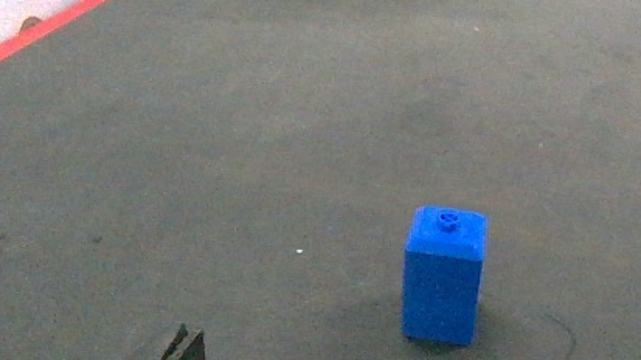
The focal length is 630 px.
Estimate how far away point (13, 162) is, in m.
0.559
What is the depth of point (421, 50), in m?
0.884
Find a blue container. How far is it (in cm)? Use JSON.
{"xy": [447, 241], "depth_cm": 35.9}
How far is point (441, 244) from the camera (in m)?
0.358
